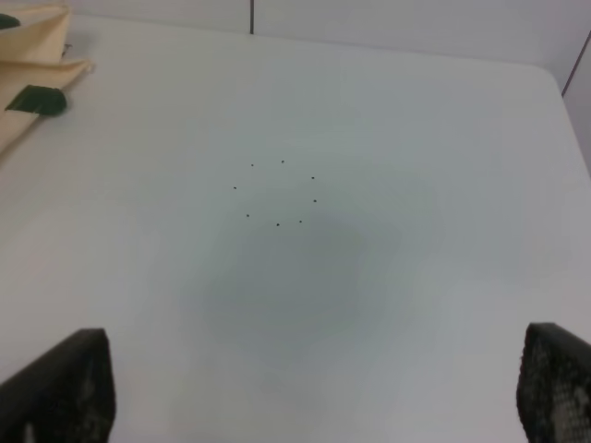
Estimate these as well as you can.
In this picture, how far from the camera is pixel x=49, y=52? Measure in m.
0.635 metres
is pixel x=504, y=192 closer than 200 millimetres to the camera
no
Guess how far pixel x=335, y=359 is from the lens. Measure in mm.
410 millimetres
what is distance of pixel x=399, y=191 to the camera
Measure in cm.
52.6 centimetres
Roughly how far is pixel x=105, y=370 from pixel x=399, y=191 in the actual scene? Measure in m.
0.435 metres
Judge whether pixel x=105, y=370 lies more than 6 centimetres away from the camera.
yes
